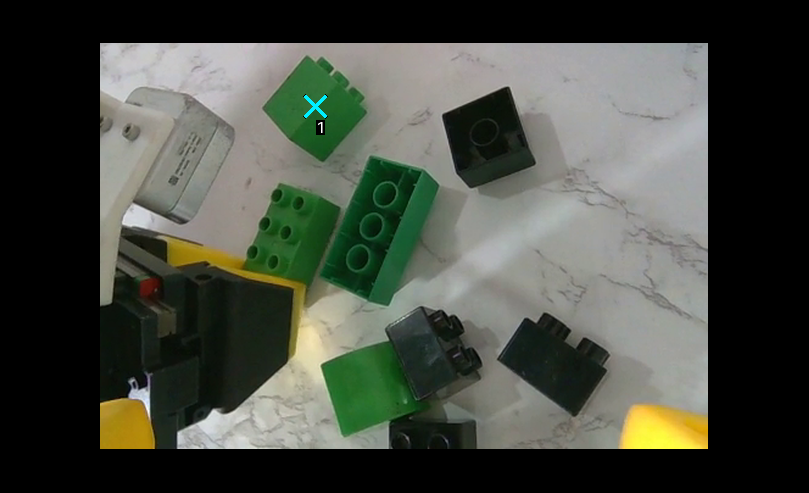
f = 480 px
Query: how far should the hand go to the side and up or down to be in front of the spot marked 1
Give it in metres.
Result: left: 0.038 / up: 0.034
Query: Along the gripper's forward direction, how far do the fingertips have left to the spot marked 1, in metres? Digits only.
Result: 0.181
